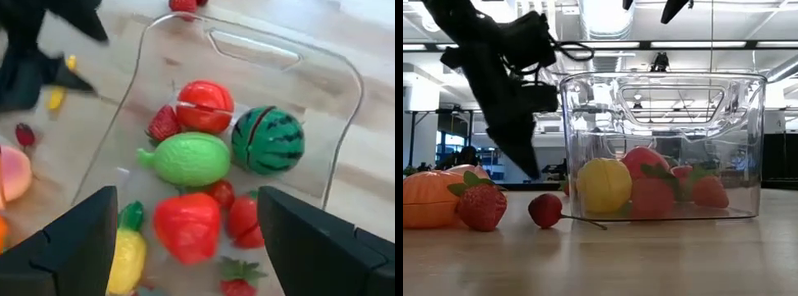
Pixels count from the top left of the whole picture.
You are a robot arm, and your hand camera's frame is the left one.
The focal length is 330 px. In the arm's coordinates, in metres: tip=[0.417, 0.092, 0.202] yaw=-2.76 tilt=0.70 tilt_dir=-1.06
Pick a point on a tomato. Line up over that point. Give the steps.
Tomato: at (204, 104)
Spot straight below the gripper: (201, 233)
Gap right in the picture ~ 0.006 m
Gap up in the picture ~ 0.111 m
Picture right, in the arm's axes = (cos(yaw), sin(yaw)) = (cos(-2.76), sin(-2.76)) = (-0.928, -0.372)
Picture up, in the arm's axes = (-sin(yaw), cos(yaw)) = (0.372, -0.928)
Move = gap right * picture right + gap up * picture up = 0.006 * (-0.928, -0.372) + 0.111 * (0.372, -0.928) = (0.036, -0.105) m
Goal = tip + move = (0.417, 0.092) + (0.036, -0.105) = (0.453, -0.013) m
Distance to move = sqrt(0.036**2 + (-0.105)**2) = 0.111 m
Lined up already (within 0.02 m)? 0.111 >= 0.02, so no
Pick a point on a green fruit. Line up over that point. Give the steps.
Green fruit: at (188, 158)
Spot straight below the gripper: (201, 233)
Gap right in the picture ~ -0.010 m
Gap up in the picture ~ 0.061 m
Picture right, in the arm's axes = (cos(yaw), sin(yaw)) = (cos(-2.76), sin(-2.76)) = (-0.928, -0.372)
Picture up, in the arm's axes = (-sin(yaw), cos(yaw)) = (0.372, -0.928)
Move = gap right * picture right + gap up * picture up = -0.010 * (-0.928, -0.372) + 0.061 * (0.372, -0.928) = (0.032, -0.053) m
Goal = tip + move = (0.417, 0.092) + (0.032, -0.053) = (0.449, 0.039) m
Distance to move = sqrt(0.032**2 + (-0.053)**2) = 0.062 m
Lined up already (within 0.02 m)? 0.062 >= 0.02, so no
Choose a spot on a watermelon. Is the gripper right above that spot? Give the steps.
Watermelon: at (269, 140)
Spot straight below the gripper: (201, 233)
Gap right in the picture ~ 0.055 m
Gap up in the picture ~ 0.071 m
Picture right, in the arm's axes = (cos(yaw), sin(yaw)) = (cos(-2.76), sin(-2.76)) = (-0.928, -0.372)
Picture up, in the arm's axes = (-sin(yaw), cos(yaw)) = (0.372, -0.928)
Move = gap right * picture right + gap up * picture up = 0.055 * (-0.928, -0.372) + 0.071 * (0.372, -0.928) = (-0.025, -0.086) m
Goal = tip + move = (0.417, 0.092) + (-0.025, -0.086) = (0.392, 0.006) m
Distance to move = sqrt((-0.025)**2 + (-0.086)**2) = 0.090 m
Lined up (within 0.02 m)? 0.090 >= 0.02, so no
